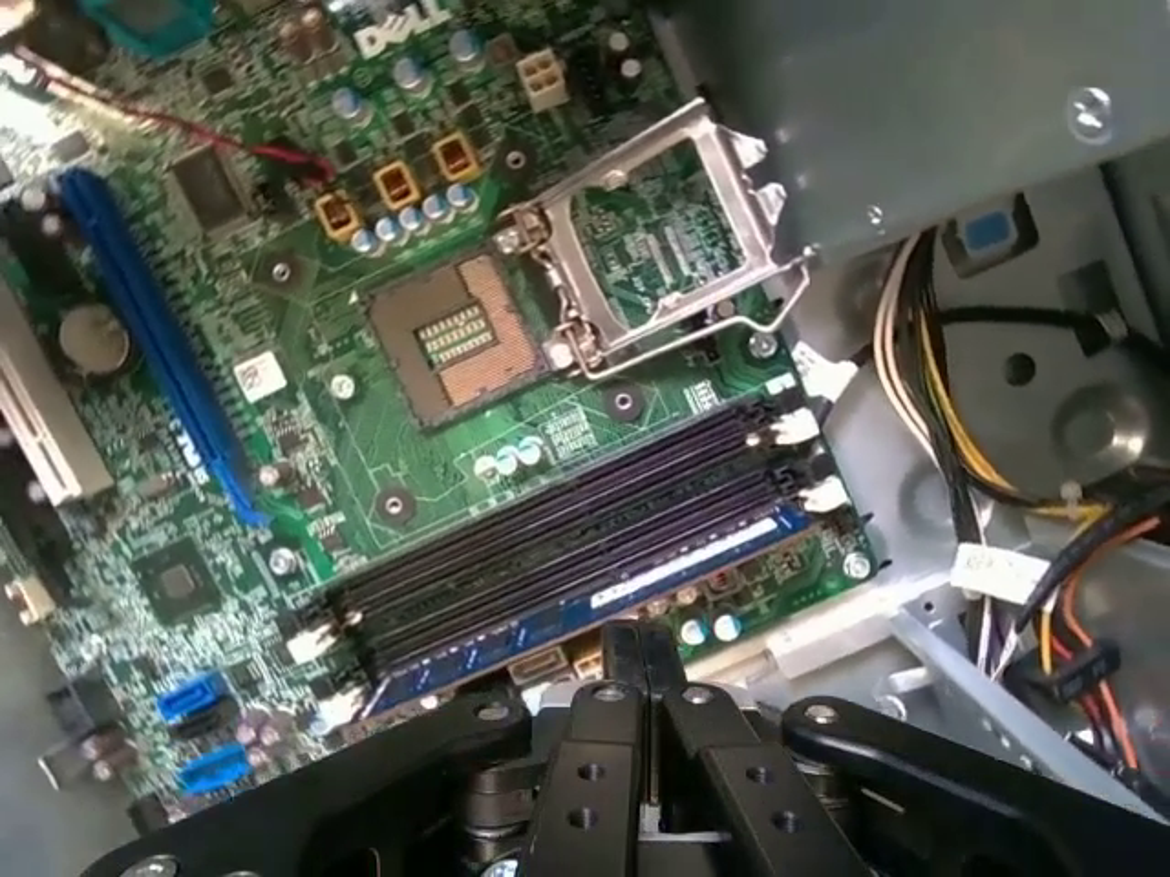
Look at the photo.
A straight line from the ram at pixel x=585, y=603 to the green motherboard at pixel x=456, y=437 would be 6 cm long.
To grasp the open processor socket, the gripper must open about 4 cm.
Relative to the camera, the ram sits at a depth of 20 cm.
